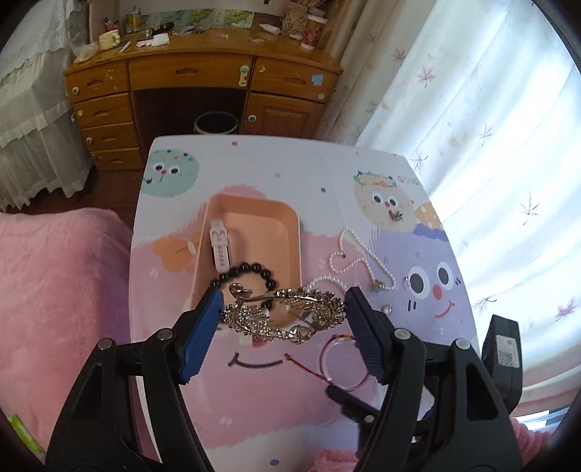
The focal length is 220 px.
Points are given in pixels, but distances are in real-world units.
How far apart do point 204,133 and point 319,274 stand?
3.322 ft

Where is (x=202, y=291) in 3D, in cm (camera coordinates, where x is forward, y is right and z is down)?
(25.8, -10.3, 7.9)

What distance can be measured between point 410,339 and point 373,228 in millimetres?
369

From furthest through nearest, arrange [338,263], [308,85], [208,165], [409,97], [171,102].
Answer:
[171,102] > [308,85] > [409,97] > [208,165] > [338,263]

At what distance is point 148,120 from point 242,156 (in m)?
0.854

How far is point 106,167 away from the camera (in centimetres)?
92.5

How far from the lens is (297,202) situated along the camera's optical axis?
1.297ft

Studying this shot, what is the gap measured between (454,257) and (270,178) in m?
0.488

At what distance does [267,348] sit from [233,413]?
0.108m

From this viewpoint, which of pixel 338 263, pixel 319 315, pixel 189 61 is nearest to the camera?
pixel 319 315

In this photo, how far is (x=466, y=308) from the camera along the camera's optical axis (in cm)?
38.0

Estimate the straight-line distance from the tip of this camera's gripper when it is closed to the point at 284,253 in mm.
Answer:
206

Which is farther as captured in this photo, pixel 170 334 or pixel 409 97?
pixel 409 97

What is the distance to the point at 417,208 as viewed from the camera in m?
0.488

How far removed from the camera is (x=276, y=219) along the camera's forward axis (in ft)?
1.168

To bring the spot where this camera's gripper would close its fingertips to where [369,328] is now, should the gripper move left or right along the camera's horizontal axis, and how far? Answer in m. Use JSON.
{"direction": "right", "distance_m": 0.036}

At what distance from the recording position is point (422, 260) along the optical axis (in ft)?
1.339

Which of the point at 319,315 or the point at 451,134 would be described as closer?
the point at 319,315

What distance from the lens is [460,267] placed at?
1.428 feet

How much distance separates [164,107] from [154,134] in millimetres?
156

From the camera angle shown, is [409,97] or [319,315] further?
[409,97]

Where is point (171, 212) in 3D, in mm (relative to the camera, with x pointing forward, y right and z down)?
(322, -181, -24)

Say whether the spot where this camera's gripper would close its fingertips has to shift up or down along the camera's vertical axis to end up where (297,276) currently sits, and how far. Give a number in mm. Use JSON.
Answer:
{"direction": "down", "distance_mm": 28}

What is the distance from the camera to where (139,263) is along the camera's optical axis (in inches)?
10.66

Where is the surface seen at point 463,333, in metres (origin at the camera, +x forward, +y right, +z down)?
(0.345, 0.410, 0.243)

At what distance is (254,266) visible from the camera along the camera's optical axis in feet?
0.997

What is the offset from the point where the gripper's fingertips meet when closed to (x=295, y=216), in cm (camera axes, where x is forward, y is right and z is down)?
(19.1, 1.4, -5.2)
